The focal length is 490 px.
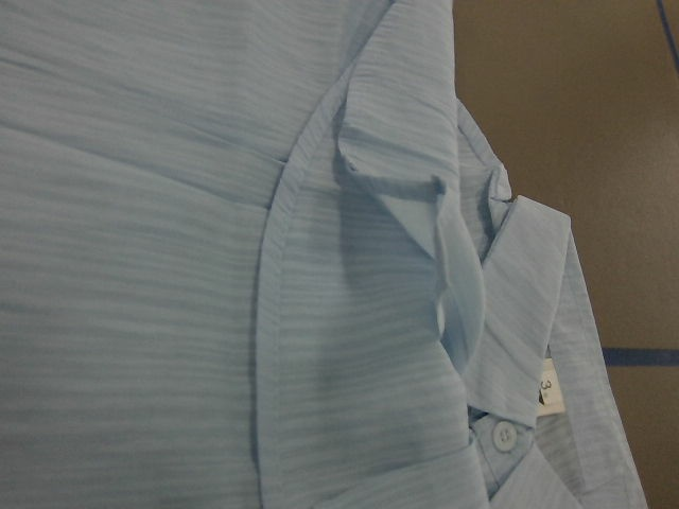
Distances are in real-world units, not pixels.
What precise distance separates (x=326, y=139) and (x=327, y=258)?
0.193 ft

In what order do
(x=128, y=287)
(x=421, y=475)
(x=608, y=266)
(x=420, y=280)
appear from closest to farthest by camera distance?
(x=128, y=287) → (x=421, y=475) → (x=420, y=280) → (x=608, y=266)

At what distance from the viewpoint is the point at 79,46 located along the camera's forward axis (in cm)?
18.1

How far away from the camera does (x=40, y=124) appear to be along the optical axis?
0.537 feet

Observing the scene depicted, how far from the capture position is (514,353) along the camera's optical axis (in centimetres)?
22.5

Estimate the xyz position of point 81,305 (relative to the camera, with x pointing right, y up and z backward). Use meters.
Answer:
(-0.078, -0.016, -0.147)

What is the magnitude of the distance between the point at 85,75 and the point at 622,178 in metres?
0.321

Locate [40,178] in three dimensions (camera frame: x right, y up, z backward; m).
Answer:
(-0.094, 0.023, -0.154)

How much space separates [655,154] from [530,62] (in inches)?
4.96

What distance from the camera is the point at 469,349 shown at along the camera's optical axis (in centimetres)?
20.7

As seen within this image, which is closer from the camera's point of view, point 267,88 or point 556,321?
point 267,88

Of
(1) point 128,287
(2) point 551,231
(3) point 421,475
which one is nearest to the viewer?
(1) point 128,287

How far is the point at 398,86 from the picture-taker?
0.788 feet

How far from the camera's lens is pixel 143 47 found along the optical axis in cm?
19.3

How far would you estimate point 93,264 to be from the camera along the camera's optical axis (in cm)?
15.2

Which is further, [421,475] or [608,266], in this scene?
[608,266]

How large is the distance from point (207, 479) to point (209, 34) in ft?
0.564

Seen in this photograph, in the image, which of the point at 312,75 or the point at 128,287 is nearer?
the point at 128,287

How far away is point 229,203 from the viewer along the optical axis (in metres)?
0.183

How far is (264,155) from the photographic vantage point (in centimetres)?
20.2

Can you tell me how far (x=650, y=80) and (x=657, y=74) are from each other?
0.015 m

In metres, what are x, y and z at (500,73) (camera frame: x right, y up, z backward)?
(0.098, 0.110, -0.301)

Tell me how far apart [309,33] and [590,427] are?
234 millimetres
